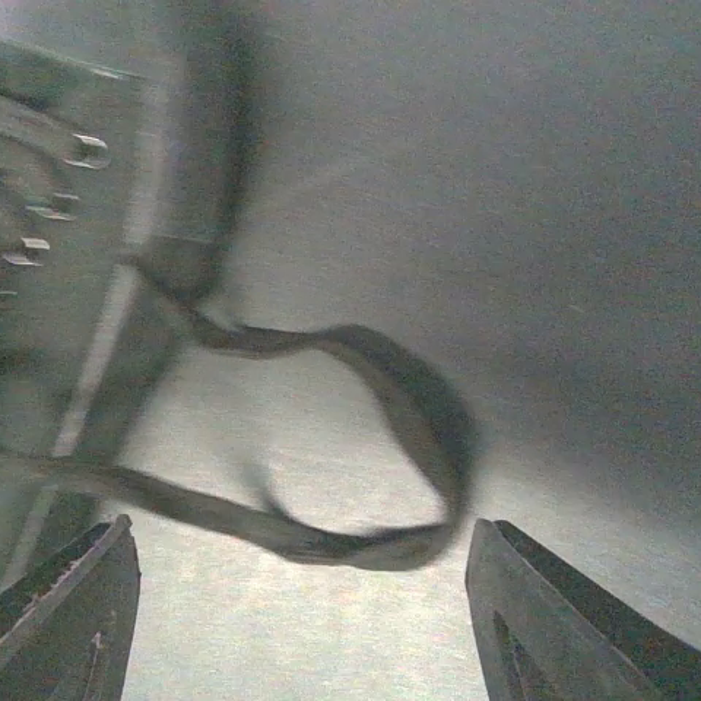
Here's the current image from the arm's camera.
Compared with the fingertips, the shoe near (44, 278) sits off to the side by 71 millimeters to the left.
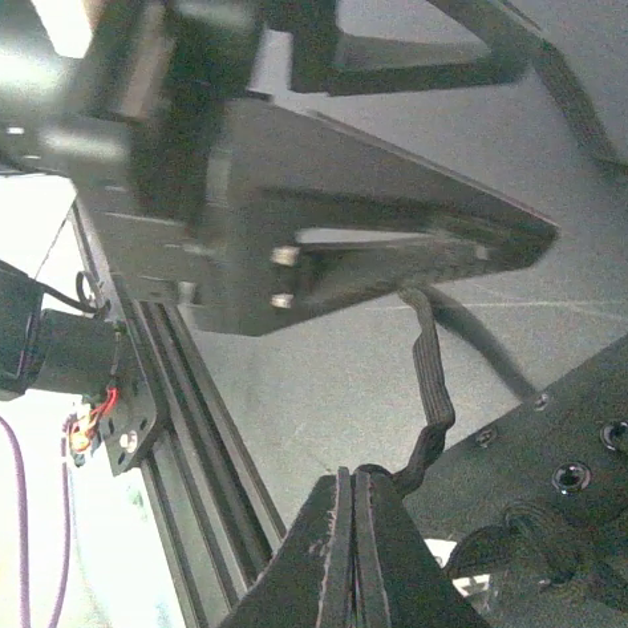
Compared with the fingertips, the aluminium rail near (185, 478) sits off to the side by 105 millimeters to the left.
